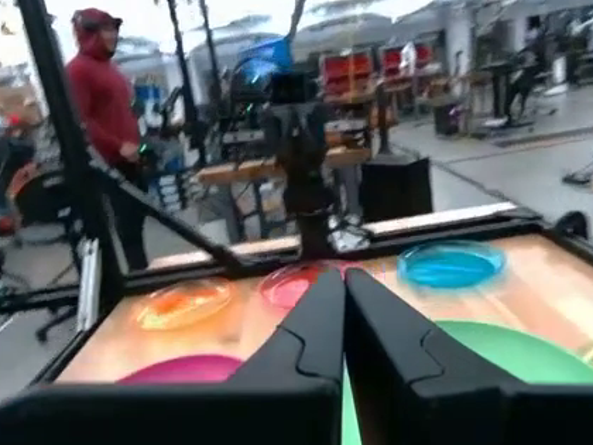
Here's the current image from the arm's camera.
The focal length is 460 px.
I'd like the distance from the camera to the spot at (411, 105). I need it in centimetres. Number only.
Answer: 496.4
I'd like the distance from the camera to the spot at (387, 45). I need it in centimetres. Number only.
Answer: 479.6
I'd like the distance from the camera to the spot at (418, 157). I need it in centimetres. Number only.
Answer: 266.9
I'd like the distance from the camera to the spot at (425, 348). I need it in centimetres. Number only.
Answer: 6.8
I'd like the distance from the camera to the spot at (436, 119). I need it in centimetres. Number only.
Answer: 498.9
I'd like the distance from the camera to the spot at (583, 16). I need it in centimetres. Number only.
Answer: 454.7
